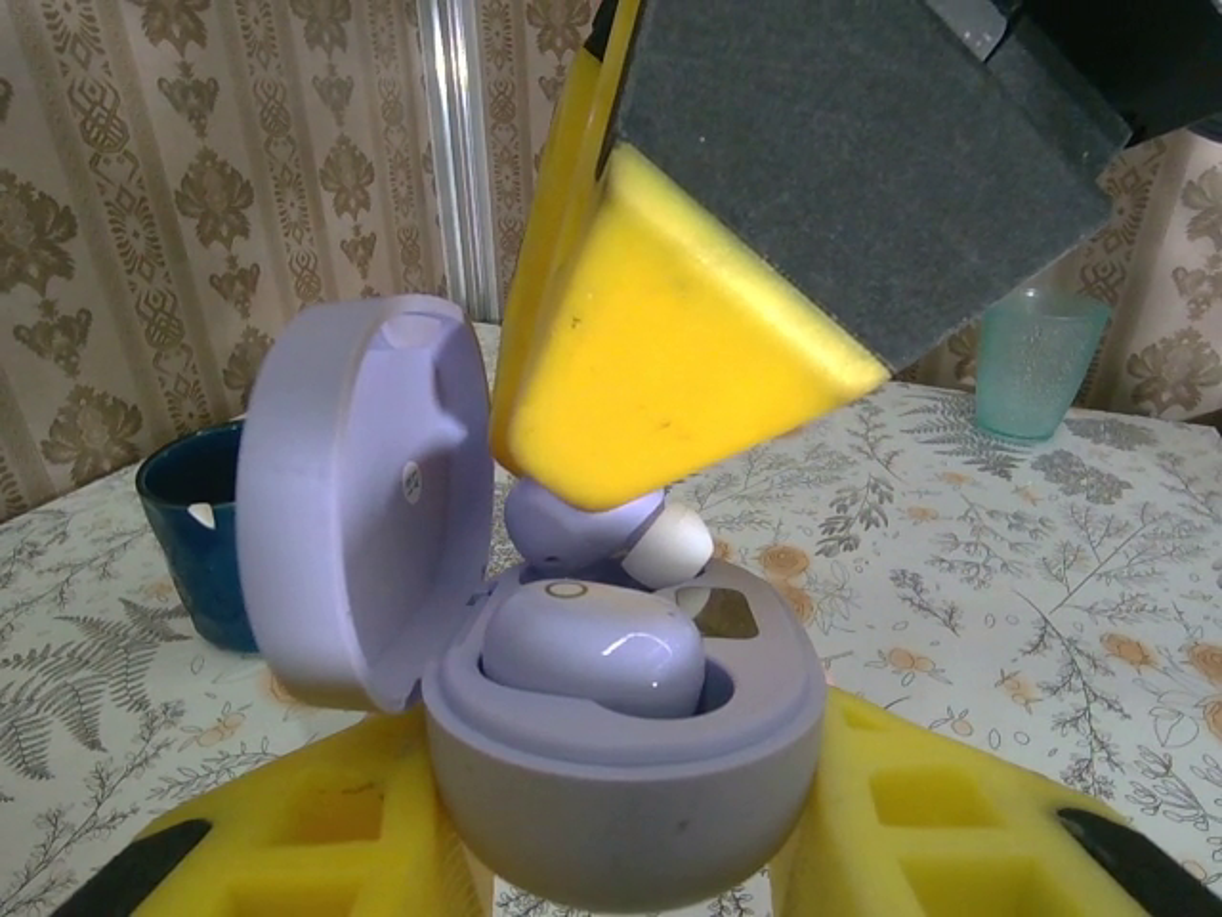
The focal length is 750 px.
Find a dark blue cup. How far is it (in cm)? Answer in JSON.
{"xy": [191, 526], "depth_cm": 30.5}
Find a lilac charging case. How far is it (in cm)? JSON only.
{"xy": [631, 793], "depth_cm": 5.6}
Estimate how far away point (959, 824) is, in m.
0.066
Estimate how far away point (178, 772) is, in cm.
28.7
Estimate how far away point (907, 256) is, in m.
0.071
